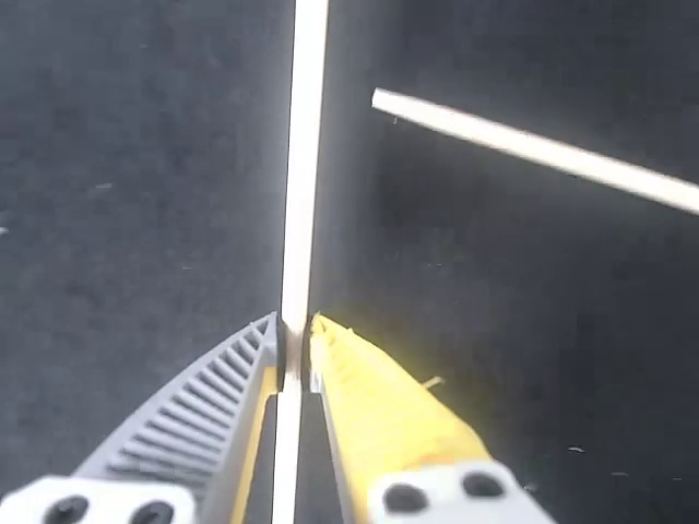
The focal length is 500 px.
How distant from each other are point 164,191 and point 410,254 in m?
0.08

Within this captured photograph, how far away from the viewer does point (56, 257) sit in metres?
0.16

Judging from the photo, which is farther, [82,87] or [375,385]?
[82,87]

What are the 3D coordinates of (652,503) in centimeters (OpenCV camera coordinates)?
(12.3, 9.7, 19.3)

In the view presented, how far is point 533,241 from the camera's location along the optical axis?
0.528 ft

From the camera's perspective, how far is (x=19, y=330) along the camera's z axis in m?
0.17

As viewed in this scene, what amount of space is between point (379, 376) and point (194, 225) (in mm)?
84

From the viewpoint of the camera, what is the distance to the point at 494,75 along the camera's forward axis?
144 mm

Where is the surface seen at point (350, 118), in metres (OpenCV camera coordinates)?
(0.004, -0.041, 0.149)

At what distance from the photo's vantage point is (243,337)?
0.387ft

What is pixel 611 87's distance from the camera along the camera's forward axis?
0.14 m

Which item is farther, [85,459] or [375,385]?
[85,459]

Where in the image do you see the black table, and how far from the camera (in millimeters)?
(131, 165), 154 millimeters

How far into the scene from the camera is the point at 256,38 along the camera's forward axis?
14.3cm

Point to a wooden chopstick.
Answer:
[303,165]

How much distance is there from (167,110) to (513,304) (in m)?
0.13

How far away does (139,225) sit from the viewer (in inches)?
6.31

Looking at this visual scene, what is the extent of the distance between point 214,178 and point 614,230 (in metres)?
0.13
